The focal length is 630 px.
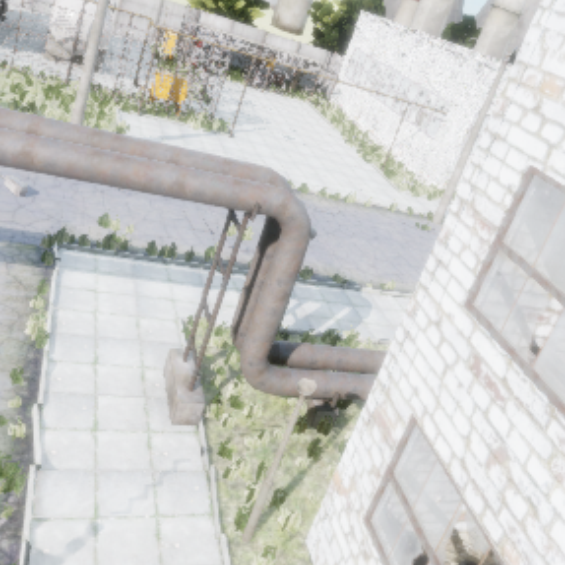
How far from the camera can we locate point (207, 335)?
13011 millimetres

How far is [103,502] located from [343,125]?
37.4 metres

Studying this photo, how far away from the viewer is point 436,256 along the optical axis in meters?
9.23

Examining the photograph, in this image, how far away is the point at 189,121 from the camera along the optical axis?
3266 centimetres

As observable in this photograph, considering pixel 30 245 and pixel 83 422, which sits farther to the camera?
pixel 30 245

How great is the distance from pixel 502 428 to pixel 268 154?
2669 centimetres

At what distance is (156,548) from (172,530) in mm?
435

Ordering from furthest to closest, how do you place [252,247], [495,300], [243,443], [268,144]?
[268,144] → [252,247] → [243,443] → [495,300]

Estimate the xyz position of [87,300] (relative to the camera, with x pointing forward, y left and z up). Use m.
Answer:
(16.45, 4.82, -0.33)

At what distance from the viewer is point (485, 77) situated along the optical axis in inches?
1329

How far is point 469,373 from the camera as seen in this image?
8.27 m

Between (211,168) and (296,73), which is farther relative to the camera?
(296,73)

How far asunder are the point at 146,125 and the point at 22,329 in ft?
59.3

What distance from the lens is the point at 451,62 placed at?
3556 centimetres

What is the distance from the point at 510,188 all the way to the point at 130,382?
9.51m

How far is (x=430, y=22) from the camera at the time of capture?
50.5 meters

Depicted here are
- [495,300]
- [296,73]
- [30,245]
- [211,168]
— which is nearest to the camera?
[495,300]

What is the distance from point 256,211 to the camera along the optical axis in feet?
37.6

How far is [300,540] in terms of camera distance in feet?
39.5

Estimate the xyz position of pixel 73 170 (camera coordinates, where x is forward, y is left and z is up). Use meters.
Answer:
(10.28, 3.32, 1.86)

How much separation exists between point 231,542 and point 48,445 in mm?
3719

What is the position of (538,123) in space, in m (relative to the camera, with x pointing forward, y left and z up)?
(7.50, -3.23, 2.02)
